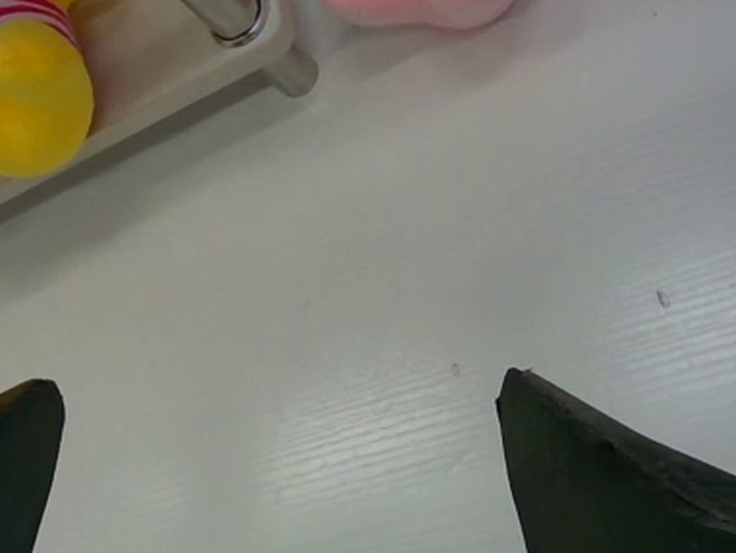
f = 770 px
the depth at the spot at (607, 29), in cm? No need to be exact. Format: JSON -> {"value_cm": 36}
the depth at the spot at (468, 6), in cm? No need to be exact. Format: JSON -> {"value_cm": 32}
the depth at the spot at (487, 215), in cm? No need to be exact. Format: JSON -> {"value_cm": 36}
the depth at the spot at (327, 474), in cm? No need to be exact. Format: JSON -> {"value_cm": 36}
the depth at the spot at (74, 132), in cm? No need to be exact. Format: JSON -> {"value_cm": 34}
the depth at the spot at (354, 244), in cm? No need to be exact. Format: JSON -> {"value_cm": 38}
